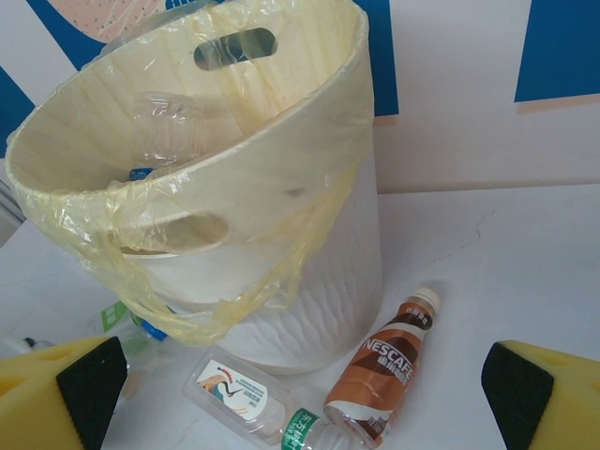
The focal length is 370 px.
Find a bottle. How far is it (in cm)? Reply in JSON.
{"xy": [363, 402], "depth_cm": 30.4}
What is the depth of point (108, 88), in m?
0.342
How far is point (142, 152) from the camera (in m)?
0.352
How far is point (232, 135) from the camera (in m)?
0.428
